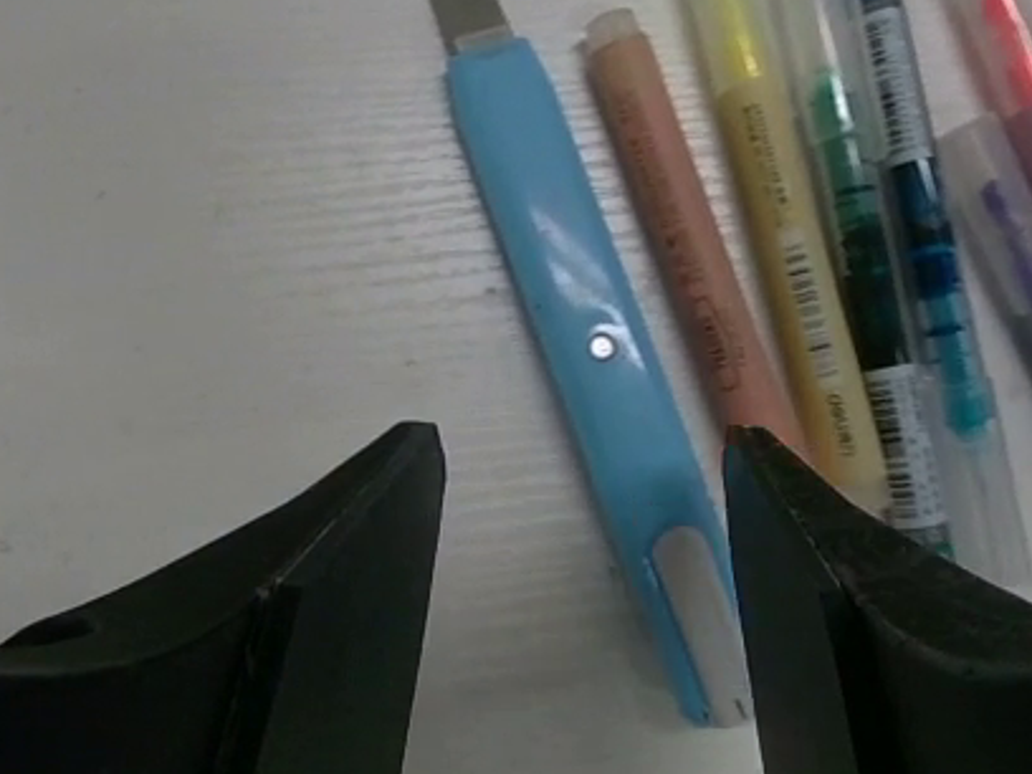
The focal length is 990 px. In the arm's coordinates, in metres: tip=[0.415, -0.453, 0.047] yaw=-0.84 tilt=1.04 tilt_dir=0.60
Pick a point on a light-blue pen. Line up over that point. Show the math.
Light-blue pen: pixel (580, 322)
Going straight down, the gripper lands at: (553, 450)
Gap right in the image ≈ 0.004 m
Gap up in the image ≈ 0.022 m
Image right, in the arm's axes = (cos(yaw), sin(yaw)) = (cos(-0.84), sin(-0.84)) = (0.667, -0.745)
Image up, in the arm's axes = (-sin(yaw), cos(yaw)) = (0.745, 0.667)
Move = gap right · image right + gap up · image up = 0.004 · (0.667, -0.745) + 0.022 · (0.745, 0.667) = (0.019, 0.012) m
Goal = tip + move = (0.415, -0.453) + (0.019, 0.012) = (0.434, -0.441) m
Length of the move = √(0.019² + 0.012²) = 0.022 m
Lined up before the move (within 0.02 m)? 0.022 ≥ 0.02, so no
